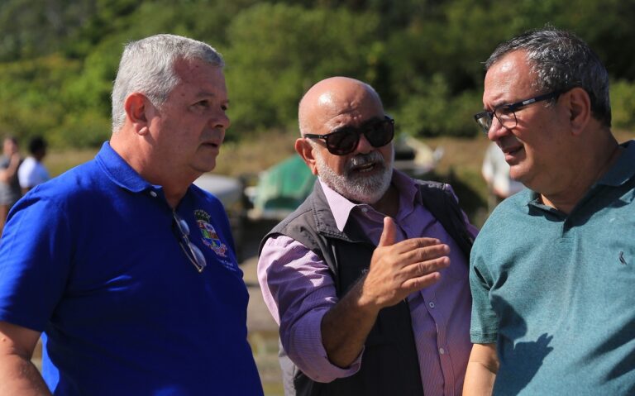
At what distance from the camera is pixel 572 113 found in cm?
267

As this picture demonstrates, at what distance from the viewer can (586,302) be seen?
2.53 metres

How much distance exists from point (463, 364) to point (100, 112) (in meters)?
46.6

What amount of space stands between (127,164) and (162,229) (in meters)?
0.24

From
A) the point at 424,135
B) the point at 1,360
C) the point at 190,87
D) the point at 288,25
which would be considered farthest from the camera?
the point at 288,25

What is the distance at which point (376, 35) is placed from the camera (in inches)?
1816

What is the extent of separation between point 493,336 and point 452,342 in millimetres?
463

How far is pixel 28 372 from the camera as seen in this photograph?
2488mm

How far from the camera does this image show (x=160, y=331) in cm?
271

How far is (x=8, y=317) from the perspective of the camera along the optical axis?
8.15 ft

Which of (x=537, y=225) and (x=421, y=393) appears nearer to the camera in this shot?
(x=537, y=225)

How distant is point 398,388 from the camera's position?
3283 millimetres

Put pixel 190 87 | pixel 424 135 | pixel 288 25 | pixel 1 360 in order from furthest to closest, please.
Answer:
1. pixel 288 25
2. pixel 424 135
3. pixel 190 87
4. pixel 1 360

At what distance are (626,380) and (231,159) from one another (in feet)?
74.4

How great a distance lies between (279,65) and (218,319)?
3691 cm

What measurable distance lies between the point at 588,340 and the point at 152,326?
1.28 m

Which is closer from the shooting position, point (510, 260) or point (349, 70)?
point (510, 260)

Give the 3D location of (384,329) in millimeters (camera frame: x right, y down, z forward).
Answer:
(250, 493, 3322)

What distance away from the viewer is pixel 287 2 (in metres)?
54.7

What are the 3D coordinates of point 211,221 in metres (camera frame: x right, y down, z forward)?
(-0.39, 0.08, 3.23)

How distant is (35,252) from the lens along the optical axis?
252cm

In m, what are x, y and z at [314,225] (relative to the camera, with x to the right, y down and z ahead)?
(-0.01, 0.11, 3.43)

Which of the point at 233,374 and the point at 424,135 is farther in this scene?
the point at 424,135
